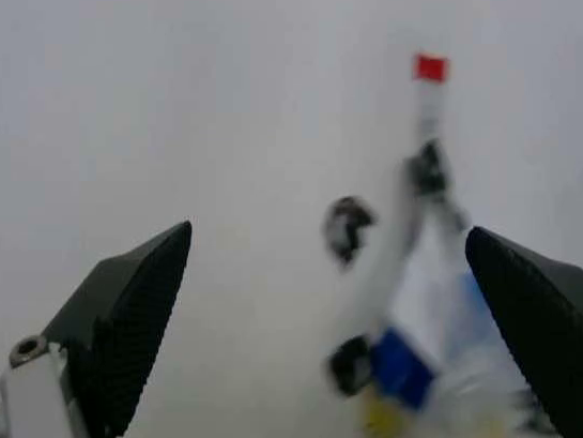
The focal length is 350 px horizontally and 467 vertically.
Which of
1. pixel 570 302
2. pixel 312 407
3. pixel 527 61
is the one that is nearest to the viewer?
pixel 570 302

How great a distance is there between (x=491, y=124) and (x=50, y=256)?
1.782 ft

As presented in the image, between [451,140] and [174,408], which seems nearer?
[174,408]

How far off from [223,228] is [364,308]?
0.190m

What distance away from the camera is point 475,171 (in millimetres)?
475

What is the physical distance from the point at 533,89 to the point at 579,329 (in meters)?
0.534

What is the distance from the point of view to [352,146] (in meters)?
0.423

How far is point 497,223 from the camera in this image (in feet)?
1.608

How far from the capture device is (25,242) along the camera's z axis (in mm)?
331

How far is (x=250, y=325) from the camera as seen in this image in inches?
15.53

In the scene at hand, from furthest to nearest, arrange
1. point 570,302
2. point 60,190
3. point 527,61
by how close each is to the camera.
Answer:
point 527,61 → point 60,190 → point 570,302

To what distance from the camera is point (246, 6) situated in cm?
38.1

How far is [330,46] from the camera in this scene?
1.343 feet

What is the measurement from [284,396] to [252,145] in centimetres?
22.1

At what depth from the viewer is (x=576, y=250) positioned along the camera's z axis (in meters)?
0.537

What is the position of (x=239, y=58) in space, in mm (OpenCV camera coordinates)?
(-56, -129, 381)

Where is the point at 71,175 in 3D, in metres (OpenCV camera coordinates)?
(-0.211, -0.031, 0.340)

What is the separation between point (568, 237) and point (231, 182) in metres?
0.521

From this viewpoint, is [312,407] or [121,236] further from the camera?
[312,407]

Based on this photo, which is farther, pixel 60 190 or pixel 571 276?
pixel 60 190

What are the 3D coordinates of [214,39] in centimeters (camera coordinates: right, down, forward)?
(-8.0, -14.1, 37.3)

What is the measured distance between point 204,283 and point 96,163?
0.453ft

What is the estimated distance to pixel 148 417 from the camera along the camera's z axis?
1.201 feet
